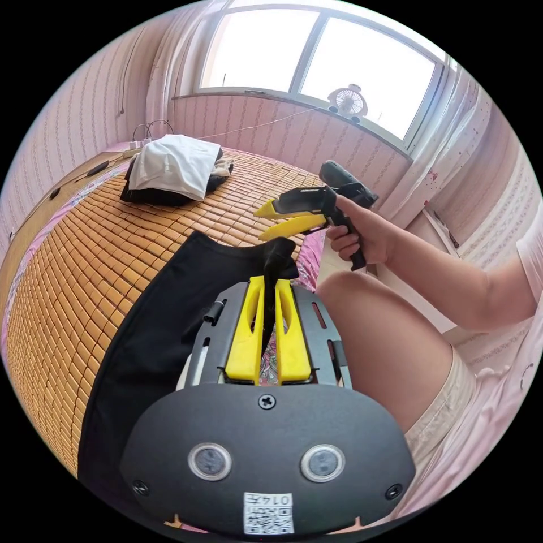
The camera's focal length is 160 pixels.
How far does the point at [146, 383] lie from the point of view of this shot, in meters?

0.170 m

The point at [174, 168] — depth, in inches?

13.7 in

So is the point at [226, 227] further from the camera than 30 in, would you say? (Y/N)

N

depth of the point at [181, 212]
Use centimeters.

39.8 cm

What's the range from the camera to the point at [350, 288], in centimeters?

30.7 cm

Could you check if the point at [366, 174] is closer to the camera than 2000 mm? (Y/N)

Y

